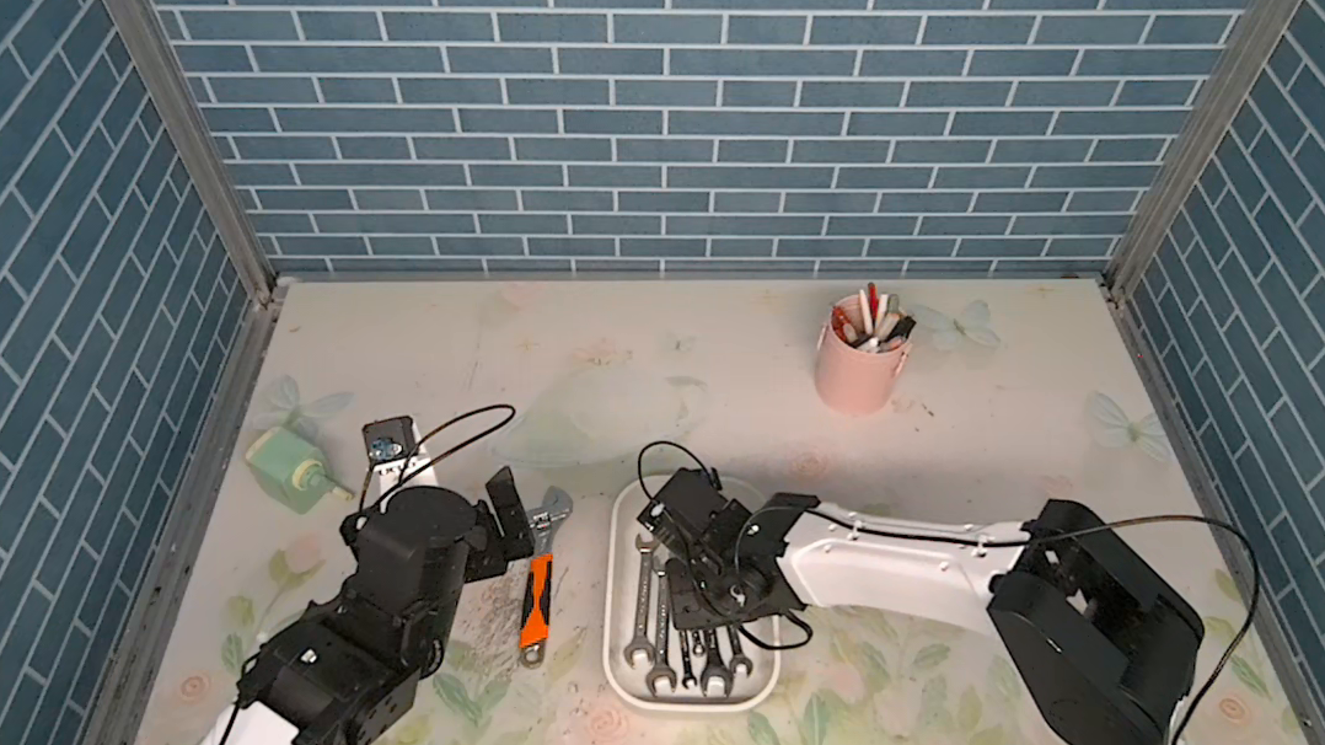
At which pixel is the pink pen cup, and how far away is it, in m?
(854, 375), 1.036 m
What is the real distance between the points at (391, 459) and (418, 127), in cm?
56.2
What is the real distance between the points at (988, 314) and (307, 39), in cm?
90.2
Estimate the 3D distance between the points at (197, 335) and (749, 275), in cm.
71.8
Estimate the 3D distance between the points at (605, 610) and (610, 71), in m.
0.592
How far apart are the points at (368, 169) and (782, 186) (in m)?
0.521
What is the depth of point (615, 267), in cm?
126.3
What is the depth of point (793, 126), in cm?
107.9
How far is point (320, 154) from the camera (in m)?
1.113
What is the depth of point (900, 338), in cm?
101.6
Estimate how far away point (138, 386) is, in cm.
98.4
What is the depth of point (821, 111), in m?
1.070
